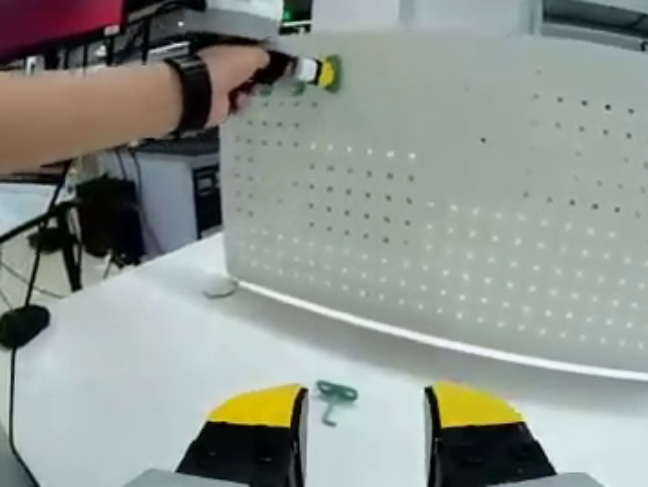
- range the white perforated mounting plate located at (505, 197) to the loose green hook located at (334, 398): 27 cm
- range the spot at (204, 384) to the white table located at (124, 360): 11 cm
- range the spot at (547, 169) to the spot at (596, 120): 7 cm
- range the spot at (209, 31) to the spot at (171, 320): 38 cm
